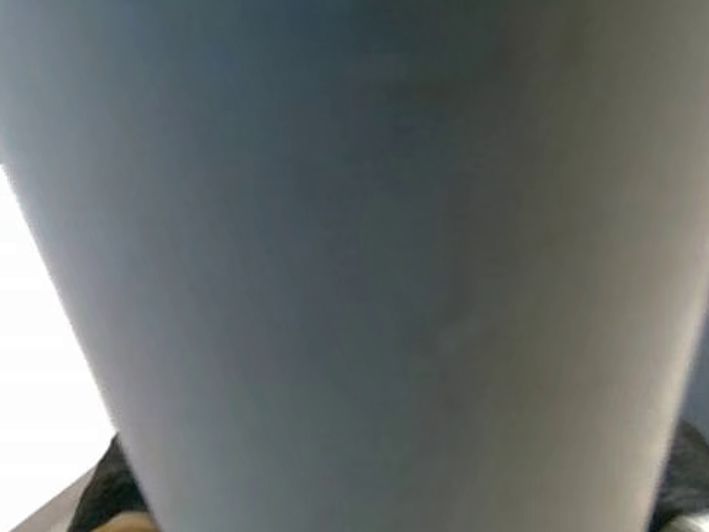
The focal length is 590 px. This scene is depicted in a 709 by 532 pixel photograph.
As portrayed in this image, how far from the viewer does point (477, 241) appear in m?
0.048

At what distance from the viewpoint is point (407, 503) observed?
0.058m

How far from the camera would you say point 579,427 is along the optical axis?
0.194 feet

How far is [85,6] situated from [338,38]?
1.9cm

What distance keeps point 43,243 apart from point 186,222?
0.068 ft

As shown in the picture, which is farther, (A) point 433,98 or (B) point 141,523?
(B) point 141,523

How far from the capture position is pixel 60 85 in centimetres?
4.6

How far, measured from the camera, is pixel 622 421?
0.206ft

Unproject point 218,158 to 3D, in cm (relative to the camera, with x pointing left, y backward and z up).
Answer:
(1.1, -4.7, 0.9)

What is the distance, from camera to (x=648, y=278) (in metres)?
0.056

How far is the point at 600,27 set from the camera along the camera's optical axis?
4.4cm

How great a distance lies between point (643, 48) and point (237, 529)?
57mm

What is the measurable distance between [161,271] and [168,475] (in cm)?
2.2

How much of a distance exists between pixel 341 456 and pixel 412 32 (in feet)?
0.124

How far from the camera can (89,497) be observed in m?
0.068

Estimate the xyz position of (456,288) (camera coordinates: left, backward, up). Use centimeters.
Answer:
(-0.9, -5.0, -0.2)

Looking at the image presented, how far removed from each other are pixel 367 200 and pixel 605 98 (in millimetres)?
20

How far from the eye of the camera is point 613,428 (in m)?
0.062

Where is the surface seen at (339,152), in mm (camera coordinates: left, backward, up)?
(1, -45, 9)
